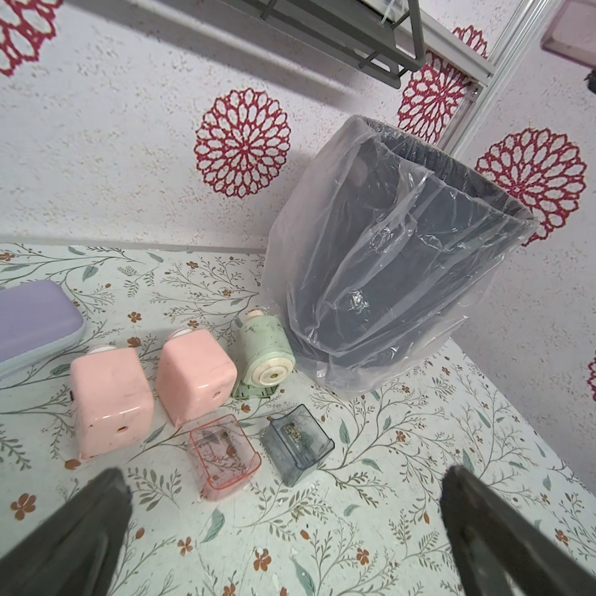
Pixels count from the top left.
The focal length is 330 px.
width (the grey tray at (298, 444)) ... 6.8 centimetres
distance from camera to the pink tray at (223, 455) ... 34.1 centimetres
